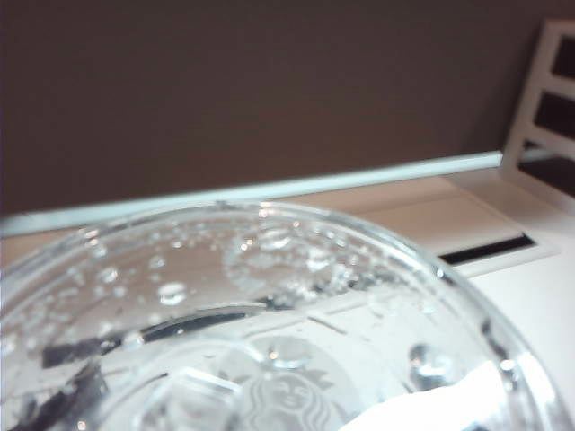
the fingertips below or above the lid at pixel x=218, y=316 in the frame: below
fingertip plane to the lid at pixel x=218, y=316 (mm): 123
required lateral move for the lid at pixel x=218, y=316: left
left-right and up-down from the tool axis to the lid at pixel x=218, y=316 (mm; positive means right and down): (-38, 94)
